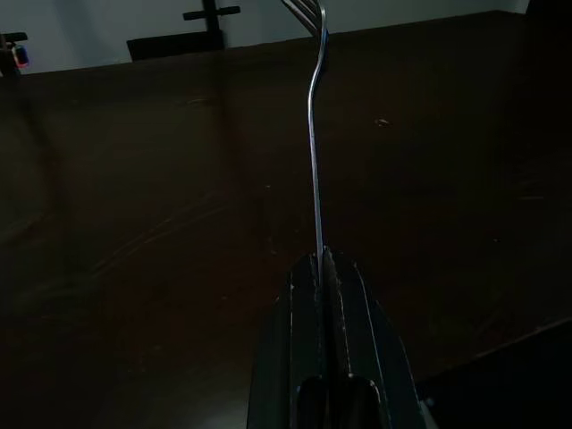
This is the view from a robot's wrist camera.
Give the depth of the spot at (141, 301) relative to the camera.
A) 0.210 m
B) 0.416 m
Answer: A
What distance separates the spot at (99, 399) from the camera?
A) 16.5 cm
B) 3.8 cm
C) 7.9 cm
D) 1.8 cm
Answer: A
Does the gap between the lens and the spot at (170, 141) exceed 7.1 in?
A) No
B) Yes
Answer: B
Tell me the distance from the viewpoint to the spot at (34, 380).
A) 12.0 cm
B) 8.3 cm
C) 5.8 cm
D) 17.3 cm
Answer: D
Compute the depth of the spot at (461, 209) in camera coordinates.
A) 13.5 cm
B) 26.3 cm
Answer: B
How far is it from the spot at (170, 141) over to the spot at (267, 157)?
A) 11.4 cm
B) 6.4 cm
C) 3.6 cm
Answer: A
